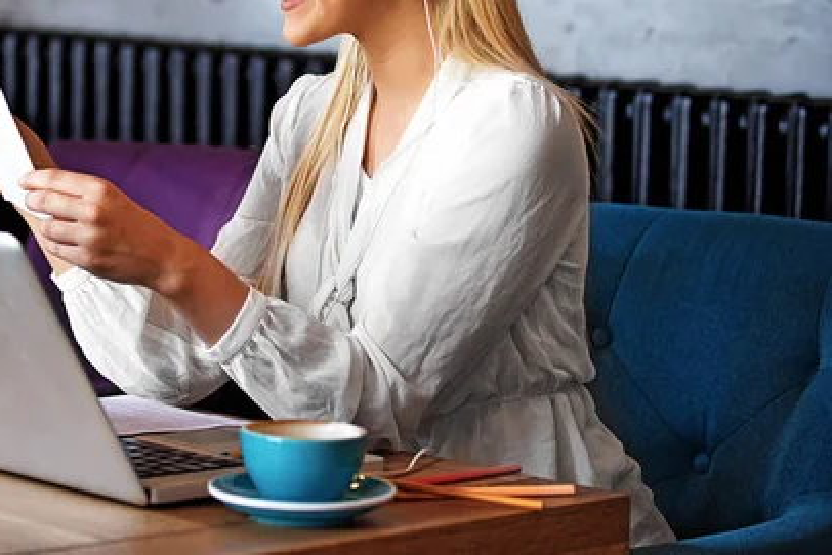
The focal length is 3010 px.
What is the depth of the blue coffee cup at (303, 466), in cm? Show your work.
Edge pixels: (241, 455), (364, 455)
Actual size ≈ 8.0 cm
Size in pixels = 364 - 241 = 123 px
Distance = focal length · actual size / size in pixels = 3010 · 8.0 / 123 = 195.8 cm
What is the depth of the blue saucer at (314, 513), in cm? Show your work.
Edge pixels: (208, 493), (394, 499)
Actual size ≈ 12.1 cm
Size in pixels = √((394 - 208)² + (499 - 493)²) = 186 px
Distance = focal length · actual size / size in pixels = 3010 · 12.1 / 186 = 195.8 cm
